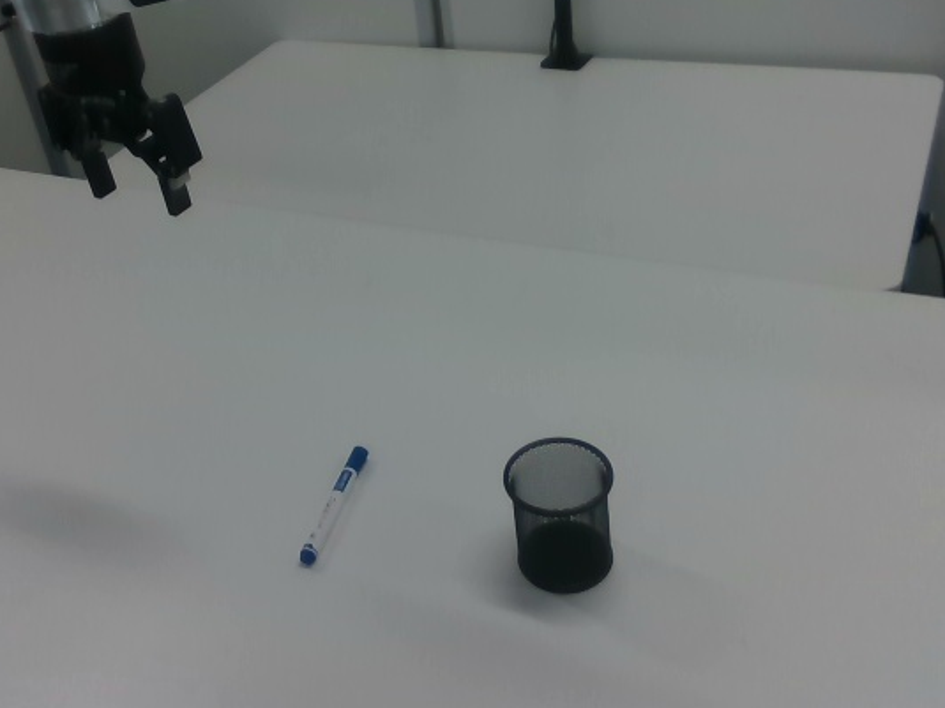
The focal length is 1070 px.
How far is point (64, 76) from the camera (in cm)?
82.8
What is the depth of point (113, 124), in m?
0.86
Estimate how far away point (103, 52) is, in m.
0.82
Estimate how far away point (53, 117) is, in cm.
90.9
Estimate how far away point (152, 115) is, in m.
0.83
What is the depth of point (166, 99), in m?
0.84
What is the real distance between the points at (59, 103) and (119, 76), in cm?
10.0
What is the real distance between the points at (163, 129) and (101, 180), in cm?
13.3
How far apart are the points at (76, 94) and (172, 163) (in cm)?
8.9
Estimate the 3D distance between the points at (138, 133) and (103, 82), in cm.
5.6
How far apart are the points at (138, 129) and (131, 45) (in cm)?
6.8
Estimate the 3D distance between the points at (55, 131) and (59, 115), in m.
0.02
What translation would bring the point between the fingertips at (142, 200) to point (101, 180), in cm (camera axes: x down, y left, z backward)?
-1.8, 3.9, -1.4
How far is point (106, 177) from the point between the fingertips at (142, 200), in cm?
4.5
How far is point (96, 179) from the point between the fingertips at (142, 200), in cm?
4.7
